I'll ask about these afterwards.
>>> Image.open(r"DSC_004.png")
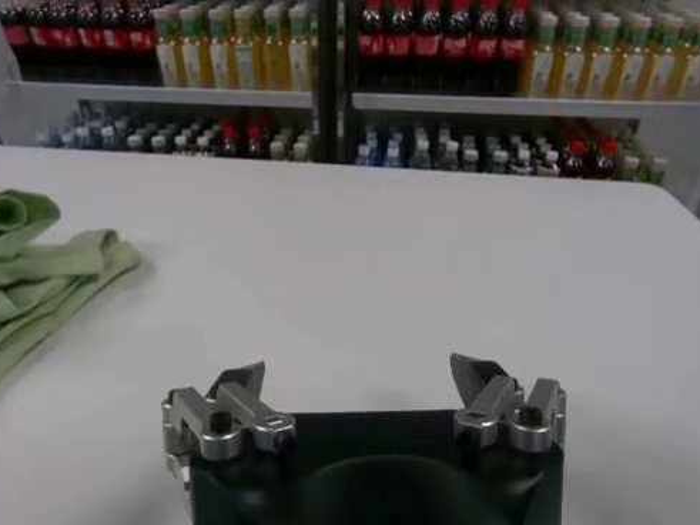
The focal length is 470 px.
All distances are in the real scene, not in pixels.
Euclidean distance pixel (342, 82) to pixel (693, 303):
39.1 inches
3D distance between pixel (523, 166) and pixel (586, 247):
36.5 inches
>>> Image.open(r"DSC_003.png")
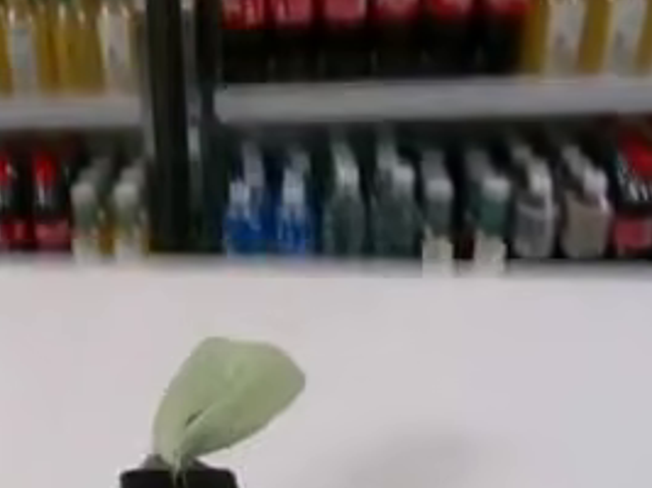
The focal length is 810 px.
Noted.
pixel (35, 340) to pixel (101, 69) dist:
33.7 inches
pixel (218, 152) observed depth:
48.6 inches
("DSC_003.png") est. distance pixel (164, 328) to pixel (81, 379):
2.6 inches
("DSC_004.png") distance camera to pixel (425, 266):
17.0 inches
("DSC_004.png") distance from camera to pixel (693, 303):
15.3 inches
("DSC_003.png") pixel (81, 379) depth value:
16.6 inches
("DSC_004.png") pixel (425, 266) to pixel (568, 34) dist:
41.2 inches
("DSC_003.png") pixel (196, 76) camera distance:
44.9 inches
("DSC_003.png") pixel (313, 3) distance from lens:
47.6 inches
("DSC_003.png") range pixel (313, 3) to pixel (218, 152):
9.9 inches
